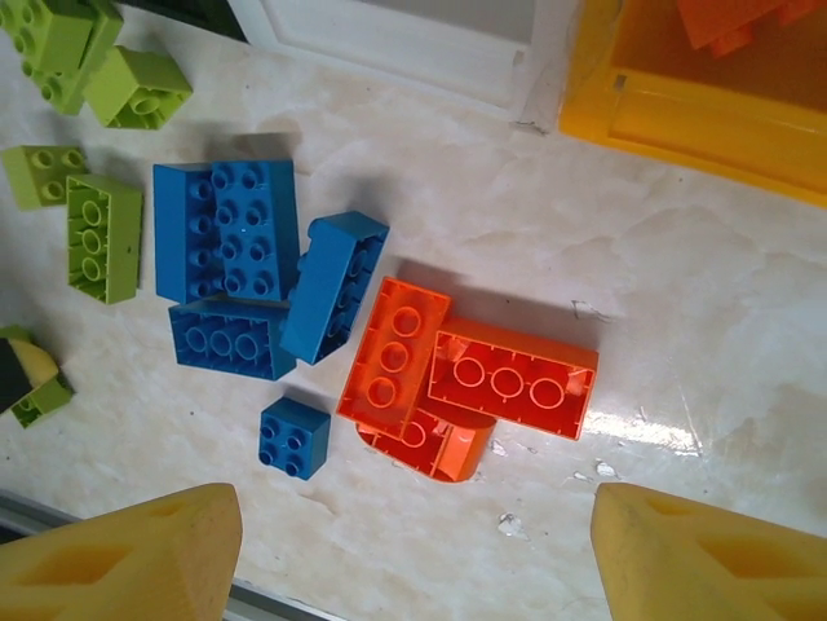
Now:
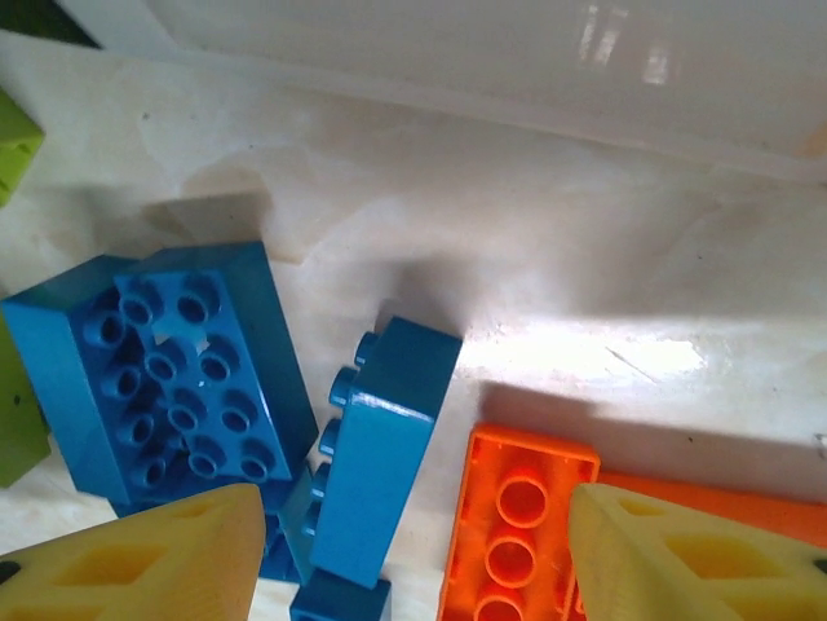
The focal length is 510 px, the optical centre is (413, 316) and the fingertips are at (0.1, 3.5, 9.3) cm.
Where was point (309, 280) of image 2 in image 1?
[313, 185]
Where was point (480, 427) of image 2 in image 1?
[390, 277]
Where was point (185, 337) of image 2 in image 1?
[241, 199]
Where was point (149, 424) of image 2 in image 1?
[207, 257]
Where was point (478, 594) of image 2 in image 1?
[372, 377]
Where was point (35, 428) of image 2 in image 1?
[132, 274]
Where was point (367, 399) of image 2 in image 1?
[324, 225]
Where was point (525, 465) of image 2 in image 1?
[411, 301]
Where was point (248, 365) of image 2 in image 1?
[271, 220]
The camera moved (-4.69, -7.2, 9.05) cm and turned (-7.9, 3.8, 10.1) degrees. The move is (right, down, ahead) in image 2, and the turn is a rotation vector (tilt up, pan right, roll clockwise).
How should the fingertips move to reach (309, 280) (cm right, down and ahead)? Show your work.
In image 1: (313, 185)
Lens distortion: small
Without the rotation = (313, 185) rotated by (7.9, -3.8, -10.1) degrees = (243, 128)
Shift in y = 128 - 280 = -152 px
Pixels from centre = 128 - 316 = -188 px
Depth = (focal length × move down - pixels from centre × move ahead) / shift = (510 × (-7.2) - (-188) × 9.05) / (-152) = (-3672 - (-1701.4)) / (-152) = -1970.6 / (-152) = 13.0 cm
Right of the camera = (x - centre x) × depth / focal length = (309 - 413) × 13.0 / 510 = -2.7 cm
Down from the camera = (y - centre y) × depth / focal length = (280 - 316) × 13.0 / 510 = -0.9 cm
Offset = (right, down, depth) - fingertips = (-2.7, -0.9, 13.0) - (0.1, 3.5, 9.3) = (-2.8, -4.4, 3.7) cm
Between the fingers? no
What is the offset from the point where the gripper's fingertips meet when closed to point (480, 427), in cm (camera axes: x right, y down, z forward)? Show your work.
In image 1: (390, 277)
Lens distortion: small
Without the rotation = (390, 277) rotated by (7.9, -3.8, -10.1) degrees = (342, 213)
Shift in y = 213 - 427 = -214 px
Pixels from centre = 213 - 316 = -103 px
Depth = (focal length × move down - pixels from centre × move ahead) / shift = (510 × (-7.2) - (-103) × 9.05) / (-214) = (-3672 - (-932.15)) / (-214) = -2739.85 / (-214) = 12.8 cm
Right of the camera = (x - centre x) × depth / focal length = (480 - 413) × 12.8 / 510 = 1.7 cm
Down from the camera = (y - centre y) × depth / focal length = (427 - 316) × 12.8 / 510 = 2.8 cm
Offset = (right, down, depth) - fingertips = (1.7, 2.8, 12.8) - (0.1, 3.5, 9.3) = (1.6, -0.7, 3.5) cm
Between the fingers? no
